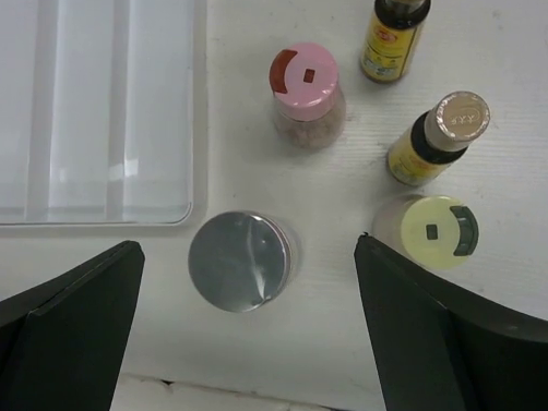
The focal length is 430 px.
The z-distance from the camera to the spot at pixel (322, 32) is 39.7 cm.
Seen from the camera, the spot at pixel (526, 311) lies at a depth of 35.8 cm.
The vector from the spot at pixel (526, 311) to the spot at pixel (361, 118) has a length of 21.2 cm.
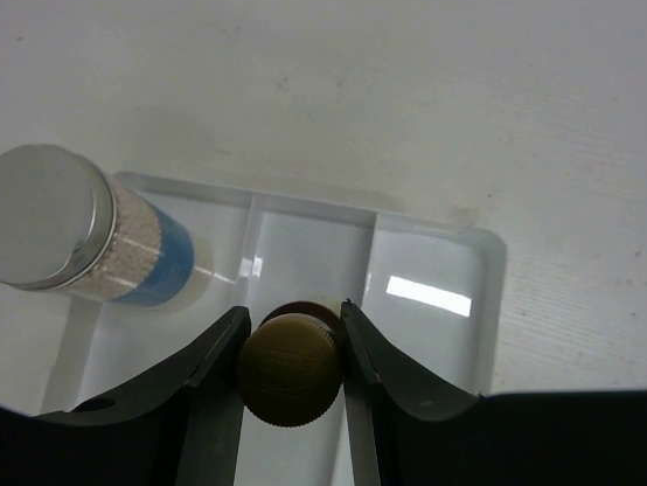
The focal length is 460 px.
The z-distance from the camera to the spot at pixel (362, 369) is 9.1 cm.
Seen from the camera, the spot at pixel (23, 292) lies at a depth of 32.2 cm.
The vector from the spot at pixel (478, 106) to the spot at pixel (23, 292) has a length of 35.3 cm.
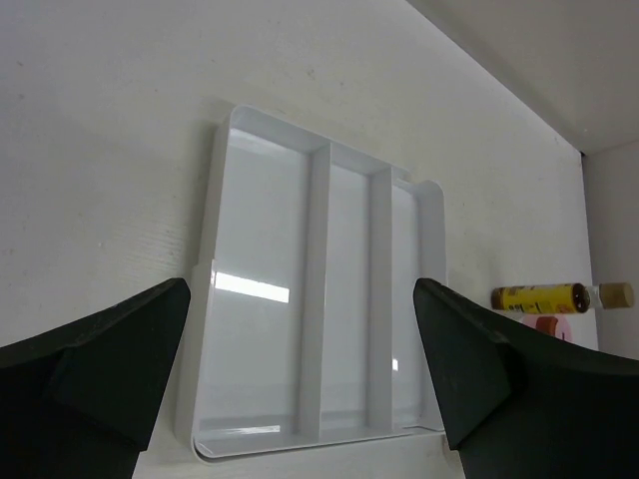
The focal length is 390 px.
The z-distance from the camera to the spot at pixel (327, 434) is 33.4 cm.
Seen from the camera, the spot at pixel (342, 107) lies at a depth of 43.3 cm.
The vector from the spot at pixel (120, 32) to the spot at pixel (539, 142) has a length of 69.7 cm.
